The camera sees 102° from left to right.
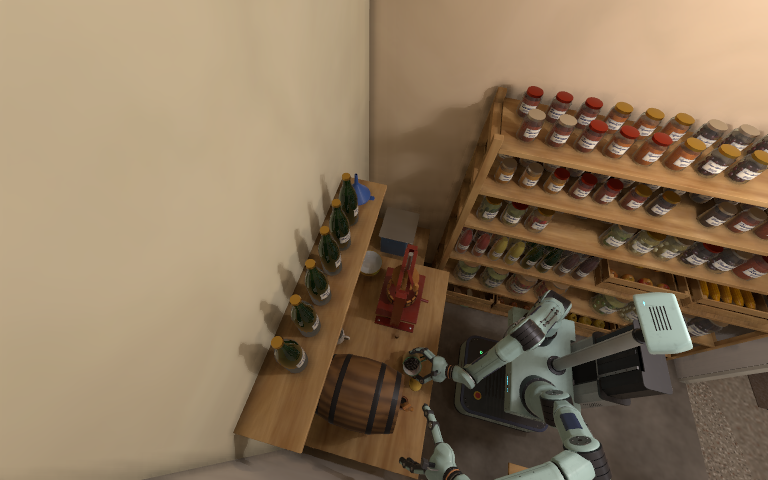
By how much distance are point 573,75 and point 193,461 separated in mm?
1710

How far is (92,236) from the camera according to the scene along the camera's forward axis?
1.206 feet

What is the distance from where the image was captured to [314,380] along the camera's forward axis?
0.953 m

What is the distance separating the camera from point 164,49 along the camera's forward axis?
0.403 meters

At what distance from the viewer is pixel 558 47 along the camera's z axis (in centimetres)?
115.7

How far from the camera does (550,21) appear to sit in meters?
1.098

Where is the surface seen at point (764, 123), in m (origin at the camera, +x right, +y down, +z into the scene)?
(1.454, -0.445, 1.200)

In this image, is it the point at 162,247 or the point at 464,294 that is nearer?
the point at 162,247

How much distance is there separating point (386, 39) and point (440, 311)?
1375mm

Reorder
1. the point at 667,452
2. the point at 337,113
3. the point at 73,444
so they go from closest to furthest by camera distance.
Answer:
1. the point at 73,444
2. the point at 337,113
3. the point at 667,452

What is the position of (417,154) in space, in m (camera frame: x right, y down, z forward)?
(0.186, -0.476, 1.748)

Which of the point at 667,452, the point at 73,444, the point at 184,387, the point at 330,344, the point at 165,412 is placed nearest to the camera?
the point at 73,444

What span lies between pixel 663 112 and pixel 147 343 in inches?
70.93

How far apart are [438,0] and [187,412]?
143.5 cm

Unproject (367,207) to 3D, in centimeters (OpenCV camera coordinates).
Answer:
(-6.8, -13.5, 130.2)

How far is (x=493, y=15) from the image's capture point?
112.4 centimetres

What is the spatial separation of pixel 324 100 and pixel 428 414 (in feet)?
3.489

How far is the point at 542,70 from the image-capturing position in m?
1.235

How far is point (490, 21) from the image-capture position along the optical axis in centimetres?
114.2

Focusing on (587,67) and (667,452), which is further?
(667,452)

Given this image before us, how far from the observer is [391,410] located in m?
1.184

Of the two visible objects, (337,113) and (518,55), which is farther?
(518,55)

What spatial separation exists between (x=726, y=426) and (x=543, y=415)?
2024mm
